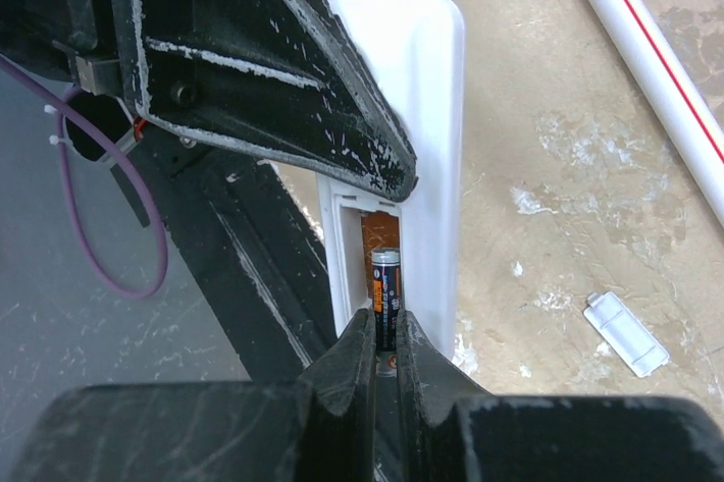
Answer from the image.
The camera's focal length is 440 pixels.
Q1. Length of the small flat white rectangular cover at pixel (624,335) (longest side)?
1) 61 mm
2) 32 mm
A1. 1

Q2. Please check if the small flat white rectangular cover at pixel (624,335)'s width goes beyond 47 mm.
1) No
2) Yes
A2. 1

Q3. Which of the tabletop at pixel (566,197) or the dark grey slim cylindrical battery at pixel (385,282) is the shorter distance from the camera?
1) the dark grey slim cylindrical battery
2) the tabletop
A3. 1

